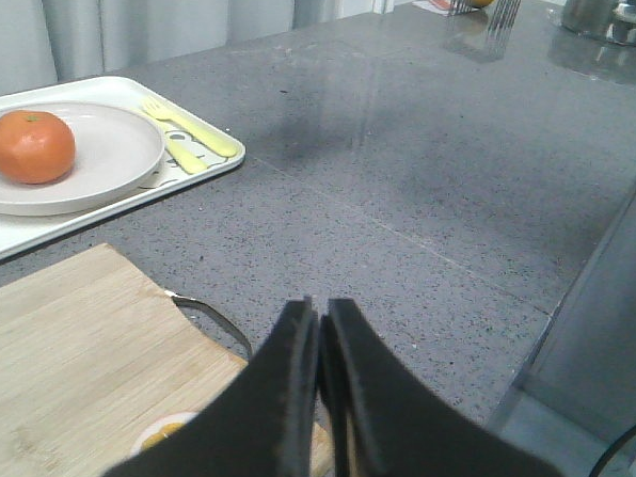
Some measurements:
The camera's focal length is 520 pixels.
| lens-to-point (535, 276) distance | 0.46 m |
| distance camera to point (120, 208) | 0.46 m |
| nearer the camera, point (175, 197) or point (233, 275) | point (233, 275) |
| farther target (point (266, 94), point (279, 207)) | point (266, 94) |
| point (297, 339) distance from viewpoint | 0.10 m |
